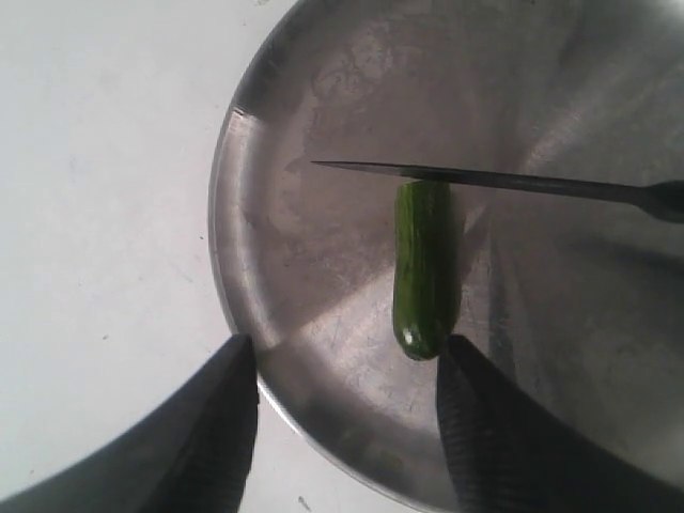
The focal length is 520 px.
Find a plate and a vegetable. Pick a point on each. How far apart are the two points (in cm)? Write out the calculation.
Plate: pixel (563, 90), depth ≈ 23.1 cm
Vegetable: pixel (425, 275), depth ≈ 21.1 cm
Offset across the image ≈ 10.1 cm
Depth offset = 23.1 − 21.1 = 2.0 cm
Distance = √(offset across the image² + depth offset²) = √(10.1² + 2.0²) = 10.3 cm
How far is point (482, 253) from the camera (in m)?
0.230
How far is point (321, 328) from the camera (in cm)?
24.3
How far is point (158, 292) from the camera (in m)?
0.269
